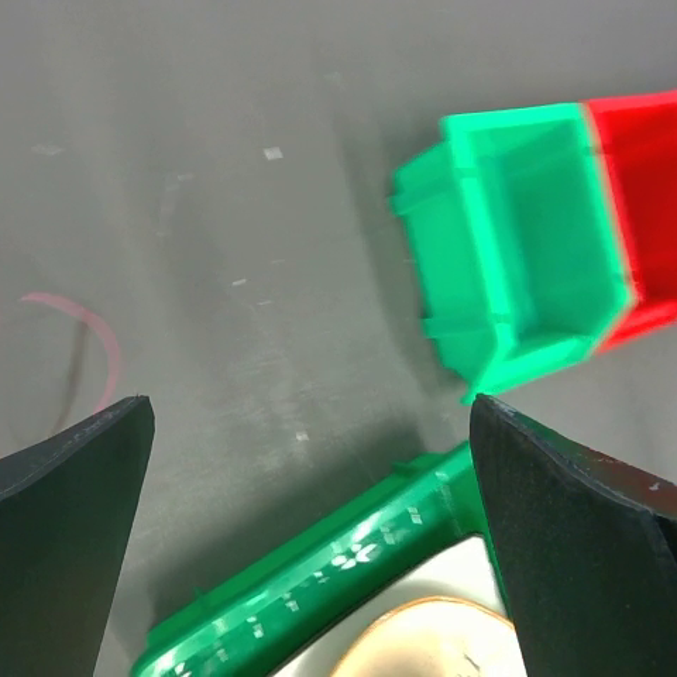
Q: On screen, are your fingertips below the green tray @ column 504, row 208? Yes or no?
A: Yes.
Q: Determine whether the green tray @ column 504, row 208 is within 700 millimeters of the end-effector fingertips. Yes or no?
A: Yes.
